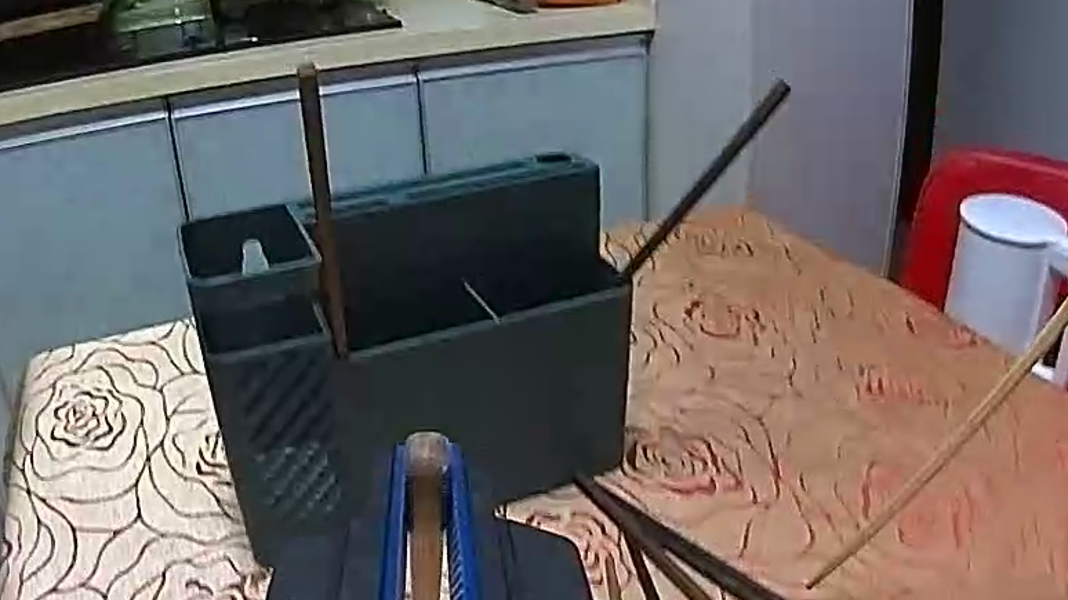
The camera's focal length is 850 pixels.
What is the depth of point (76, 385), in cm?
58.4
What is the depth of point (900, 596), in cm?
33.7
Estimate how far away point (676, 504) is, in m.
0.426
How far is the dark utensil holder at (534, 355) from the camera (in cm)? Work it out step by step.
Physical size ≈ 20.3 cm
Opposite edges: (212, 397), (629, 295)
Size in the image = sqrt((629 - 212)^2 + (397 - 295)^2) = 429 px
Distance = focal length * physical size / size in the image = 850 * 20.3 / 429 = 40.2 cm
